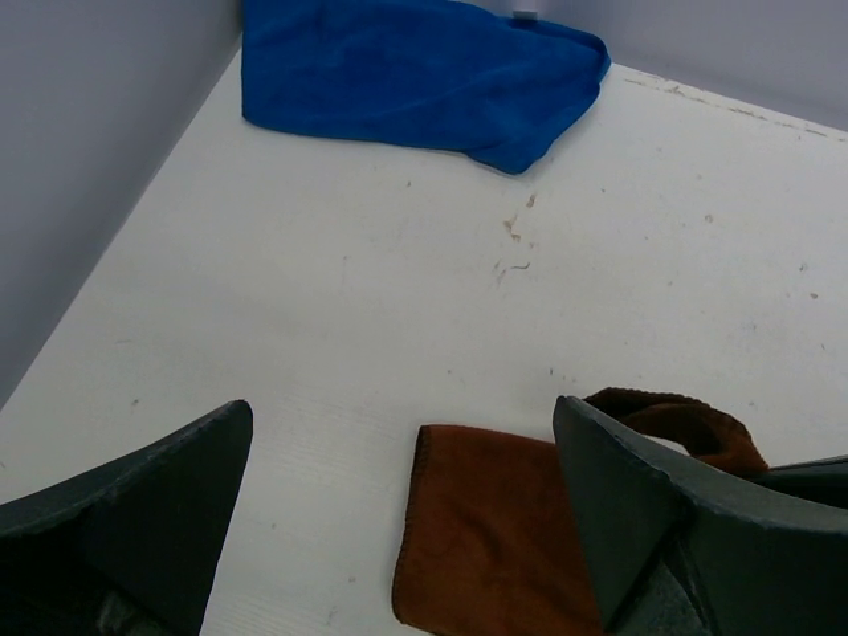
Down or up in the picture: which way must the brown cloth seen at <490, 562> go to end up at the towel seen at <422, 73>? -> up
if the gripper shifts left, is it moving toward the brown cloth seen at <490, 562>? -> nope
